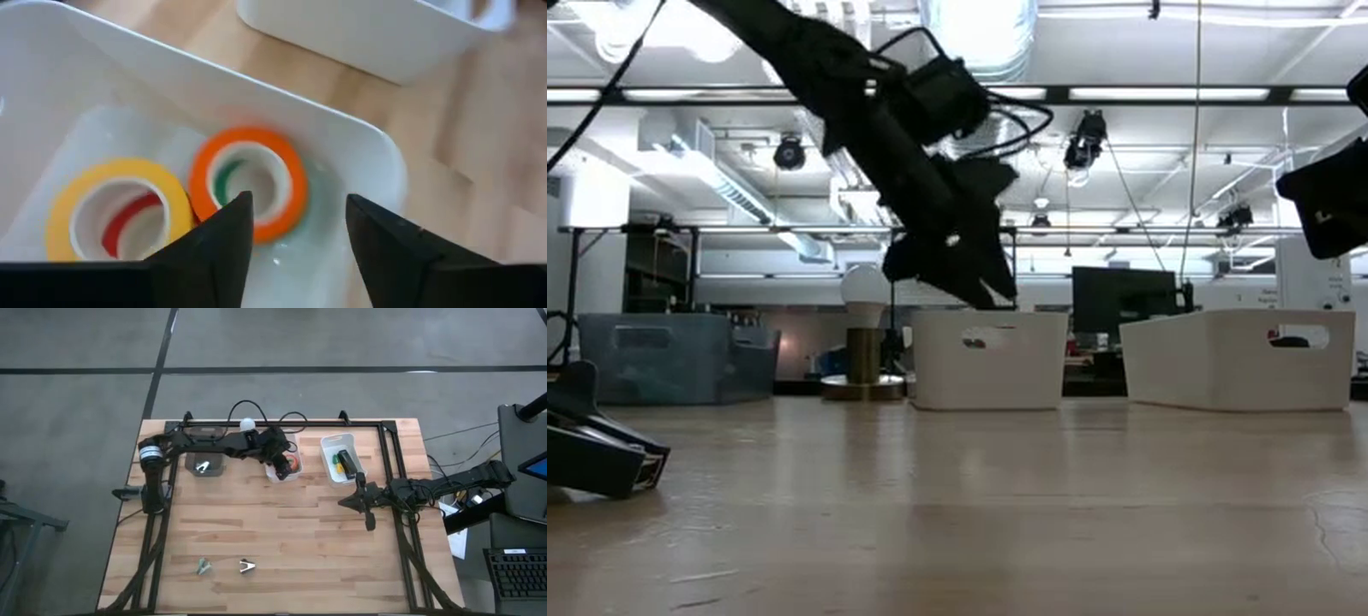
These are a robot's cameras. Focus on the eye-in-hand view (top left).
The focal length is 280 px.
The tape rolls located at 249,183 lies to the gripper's left.
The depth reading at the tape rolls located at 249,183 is 18.3 centimetres.
